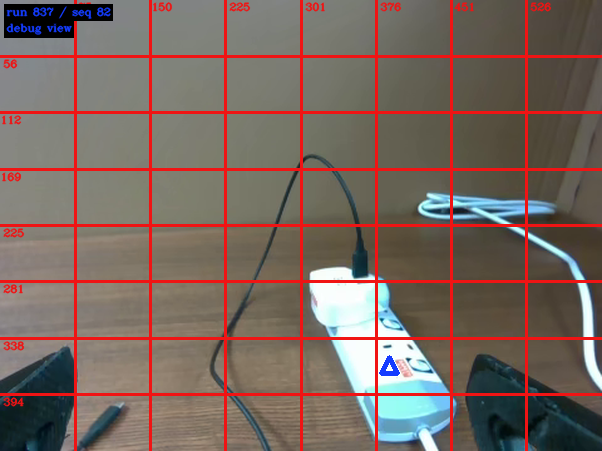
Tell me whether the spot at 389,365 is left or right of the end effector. right
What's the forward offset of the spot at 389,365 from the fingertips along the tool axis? ~17.5 cm
